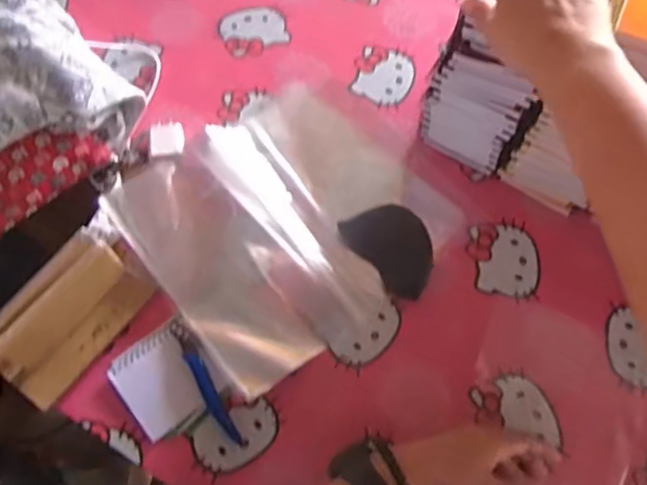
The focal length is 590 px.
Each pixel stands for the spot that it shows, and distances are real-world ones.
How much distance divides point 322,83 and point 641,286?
1.531ft

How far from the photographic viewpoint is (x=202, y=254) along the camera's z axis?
59.5 centimetres

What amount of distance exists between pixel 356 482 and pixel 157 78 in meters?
0.496

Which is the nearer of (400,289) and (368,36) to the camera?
(400,289)

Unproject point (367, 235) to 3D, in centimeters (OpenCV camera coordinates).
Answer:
(4.5, -0.7, 60.0)

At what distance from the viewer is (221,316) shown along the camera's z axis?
22.73 inches

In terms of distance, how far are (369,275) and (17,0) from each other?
45.3cm

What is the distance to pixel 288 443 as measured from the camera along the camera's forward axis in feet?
1.773

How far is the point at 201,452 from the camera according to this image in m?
0.533

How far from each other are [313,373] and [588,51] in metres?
0.362

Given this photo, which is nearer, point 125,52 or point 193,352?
point 193,352

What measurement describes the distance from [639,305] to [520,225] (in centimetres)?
31.8

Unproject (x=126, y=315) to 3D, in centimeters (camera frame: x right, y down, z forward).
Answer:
(-19.1, 7.1, 57.4)

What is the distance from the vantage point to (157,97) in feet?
2.209

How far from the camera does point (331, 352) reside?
1.857ft

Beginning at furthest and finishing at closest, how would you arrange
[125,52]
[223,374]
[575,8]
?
1. [125,52]
2. [223,374]
3. [575,8]

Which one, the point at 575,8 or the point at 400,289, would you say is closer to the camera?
the point at 575,8

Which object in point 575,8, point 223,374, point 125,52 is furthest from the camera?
point 125,52

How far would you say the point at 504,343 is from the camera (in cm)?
57.0

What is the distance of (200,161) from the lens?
0.628 m

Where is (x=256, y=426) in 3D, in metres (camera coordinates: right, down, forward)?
(-0.062, 0.170, 0.543)

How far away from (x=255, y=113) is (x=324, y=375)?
12.10 inches

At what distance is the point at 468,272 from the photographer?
59.5cm
